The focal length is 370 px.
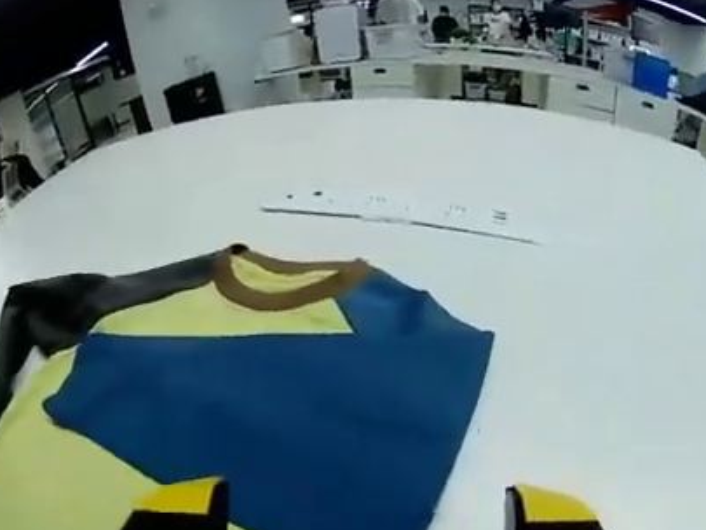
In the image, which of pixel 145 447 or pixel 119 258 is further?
pixel 119 258

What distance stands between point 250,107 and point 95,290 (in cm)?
268.6

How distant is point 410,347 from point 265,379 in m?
0.089

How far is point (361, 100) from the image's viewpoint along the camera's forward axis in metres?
0.891

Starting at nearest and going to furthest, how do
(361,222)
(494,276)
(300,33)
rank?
(494,276) < (361,222) < (300,33)

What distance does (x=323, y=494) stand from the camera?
0.146m

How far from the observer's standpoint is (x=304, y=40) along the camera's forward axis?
2.177 m

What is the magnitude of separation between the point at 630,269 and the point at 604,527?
0.228 metres

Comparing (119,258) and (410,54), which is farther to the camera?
(410,54)

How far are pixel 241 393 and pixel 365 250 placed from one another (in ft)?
0.539

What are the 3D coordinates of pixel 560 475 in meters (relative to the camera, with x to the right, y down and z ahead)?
(0.104, 0.100, 0.139)

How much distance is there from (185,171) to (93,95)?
5.667 m

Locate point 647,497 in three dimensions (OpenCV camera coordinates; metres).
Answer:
(0.152, 0.111, 0.113)

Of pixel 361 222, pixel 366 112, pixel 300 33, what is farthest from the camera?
pixel 300 33

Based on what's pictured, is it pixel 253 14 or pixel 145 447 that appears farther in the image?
pixel 253 14

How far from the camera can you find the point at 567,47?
3930mm

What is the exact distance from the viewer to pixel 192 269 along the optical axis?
1.054 feet

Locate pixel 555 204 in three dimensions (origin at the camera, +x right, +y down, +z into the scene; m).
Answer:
(0.217, -0.072, 0.354)

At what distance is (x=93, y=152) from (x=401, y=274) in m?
1.778

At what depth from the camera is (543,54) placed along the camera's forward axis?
159.18 inches

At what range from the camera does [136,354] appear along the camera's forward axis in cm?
23.8

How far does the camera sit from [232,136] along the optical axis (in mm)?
772

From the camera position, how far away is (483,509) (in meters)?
0.133
